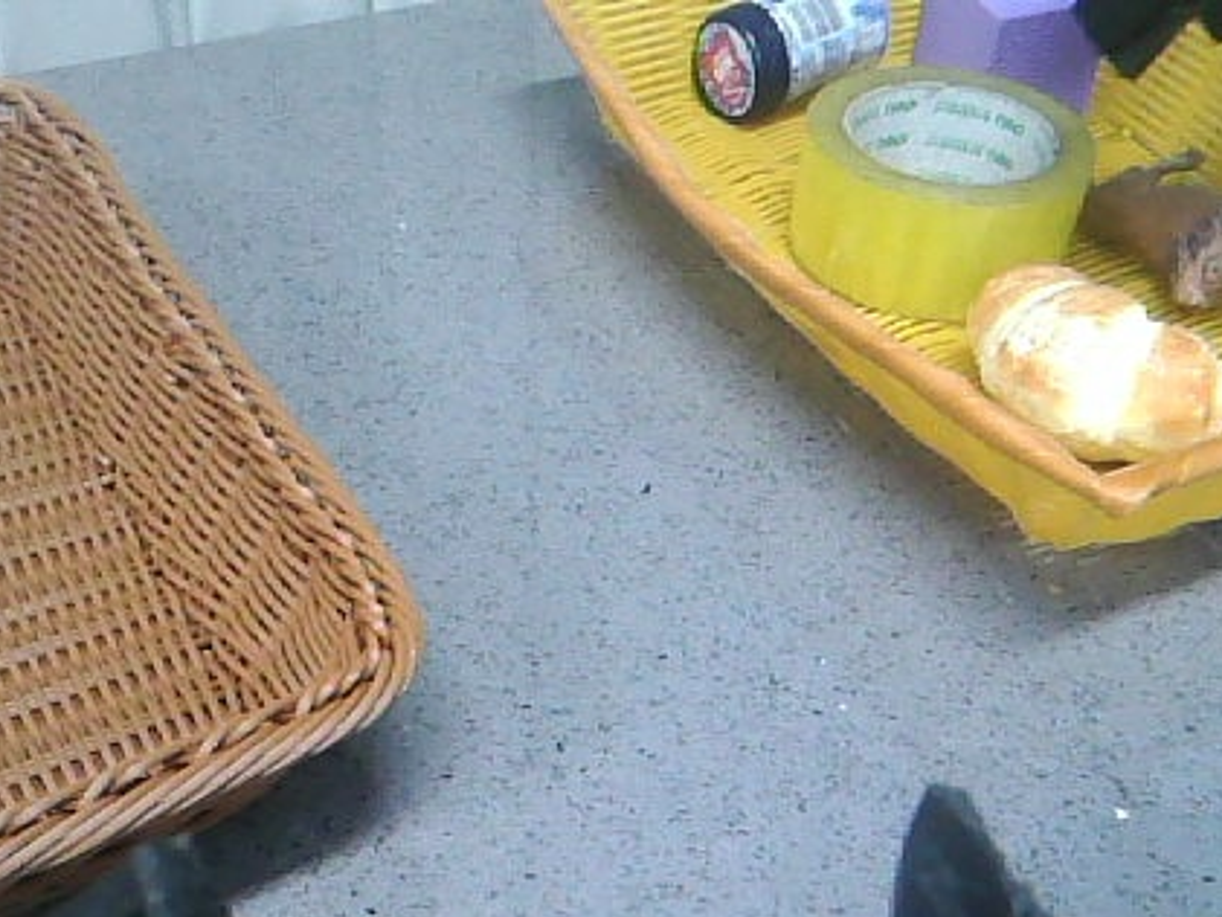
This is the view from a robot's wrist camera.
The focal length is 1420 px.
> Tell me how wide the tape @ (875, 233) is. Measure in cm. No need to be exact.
10 cm
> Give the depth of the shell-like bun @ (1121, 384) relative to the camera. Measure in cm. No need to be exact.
45 cm
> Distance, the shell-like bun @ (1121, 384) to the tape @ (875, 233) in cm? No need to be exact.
12 cm
